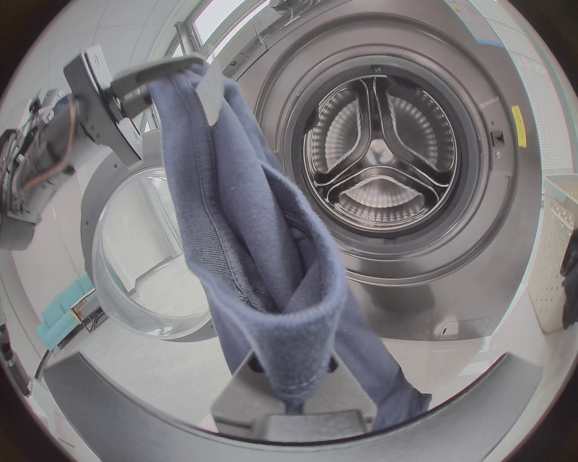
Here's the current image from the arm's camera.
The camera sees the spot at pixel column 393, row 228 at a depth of 287 mm.
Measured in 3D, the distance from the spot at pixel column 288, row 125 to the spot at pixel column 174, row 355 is 982 mm.
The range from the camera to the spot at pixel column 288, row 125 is 236 mm.
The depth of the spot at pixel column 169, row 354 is 514 mm.
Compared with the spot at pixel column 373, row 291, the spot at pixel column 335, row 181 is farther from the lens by 232 mm.
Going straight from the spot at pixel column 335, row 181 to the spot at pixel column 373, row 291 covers 385 mm.
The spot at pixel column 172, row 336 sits 182 mm from the camera.
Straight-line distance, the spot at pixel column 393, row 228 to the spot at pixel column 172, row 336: 448 mm.
